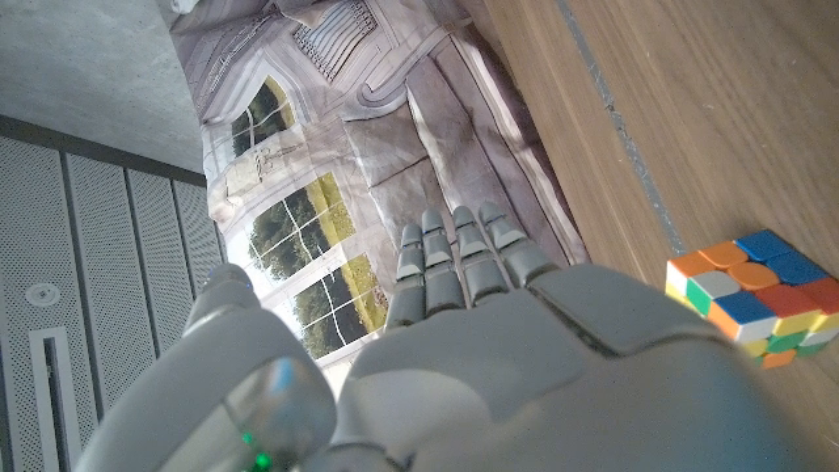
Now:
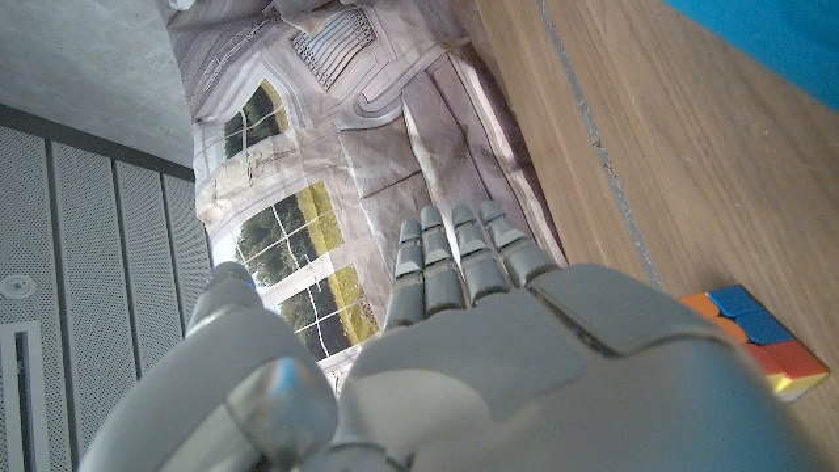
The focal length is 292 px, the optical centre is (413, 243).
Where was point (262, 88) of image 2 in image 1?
[266, 85]
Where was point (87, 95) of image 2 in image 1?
[97, 105]
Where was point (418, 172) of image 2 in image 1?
[426, 157]
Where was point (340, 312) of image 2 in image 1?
[354, 301]
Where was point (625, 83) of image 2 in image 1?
[639, 37]
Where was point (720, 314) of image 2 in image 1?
[749, 259]
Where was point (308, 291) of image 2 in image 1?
[322, 282]
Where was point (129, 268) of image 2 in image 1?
[146, 273]
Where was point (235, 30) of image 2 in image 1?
[237, 29]
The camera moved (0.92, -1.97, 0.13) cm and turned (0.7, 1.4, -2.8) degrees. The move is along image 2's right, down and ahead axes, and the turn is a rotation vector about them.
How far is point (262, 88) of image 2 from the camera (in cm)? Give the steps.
Match in image 1: (266, 85)
Lens distortion: small, but non-square pixels can throw off triangulation
Depth: about 78.2 cm
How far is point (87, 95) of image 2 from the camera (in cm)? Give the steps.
Match in image 1: (97, 105)
Lens distortion: small, but non-square pixels can throw off triangulation
Depth: about 103.9 cm
